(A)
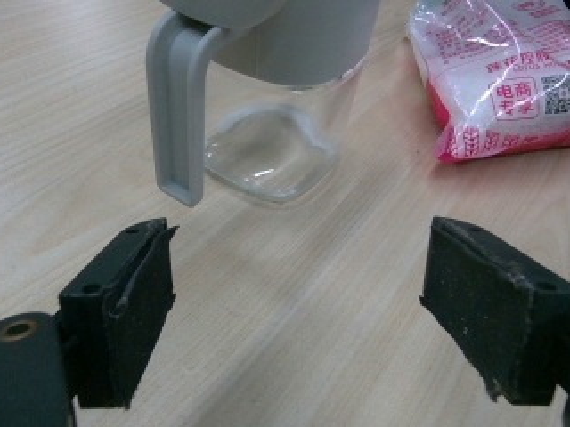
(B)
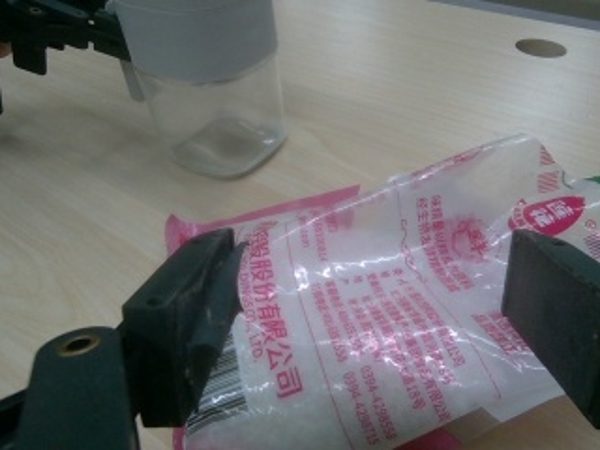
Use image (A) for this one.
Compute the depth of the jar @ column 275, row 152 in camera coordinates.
23.2 centimetres
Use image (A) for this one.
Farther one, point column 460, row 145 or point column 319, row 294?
Point column 460, row 145
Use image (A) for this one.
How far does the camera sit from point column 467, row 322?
8.3 centimetres
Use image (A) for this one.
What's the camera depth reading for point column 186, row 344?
14.7 centimetres
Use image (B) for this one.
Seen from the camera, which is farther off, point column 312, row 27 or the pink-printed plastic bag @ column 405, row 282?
Point column 312, row 27
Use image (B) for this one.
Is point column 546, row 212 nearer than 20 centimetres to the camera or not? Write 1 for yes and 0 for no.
1
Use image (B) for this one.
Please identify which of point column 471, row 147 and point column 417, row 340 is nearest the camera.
Point column 417, row 340
